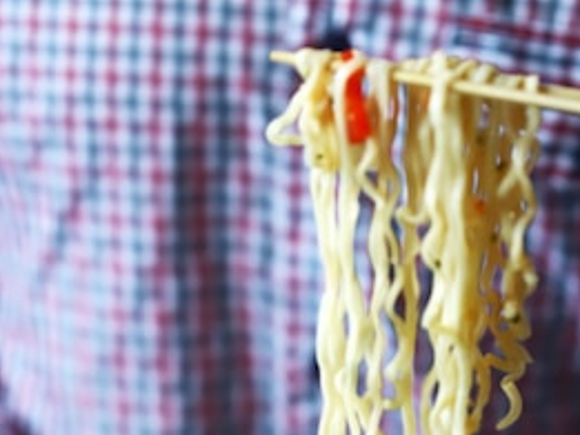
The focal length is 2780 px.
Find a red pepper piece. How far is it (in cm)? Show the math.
Pixel: (356, 105)
Endpoints: (352, 52), (358, 143)
Apparent size = √((358 - 352)² + (143 - 52)²) = 91 px
Real size ≈ 2.9 cm
Distance = focal length × real size / apparent size = 2780 × 2.9 / 91 = 88.6 cm
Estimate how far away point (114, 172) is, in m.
1.170
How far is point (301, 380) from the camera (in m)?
1.174
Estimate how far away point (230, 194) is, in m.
1.165
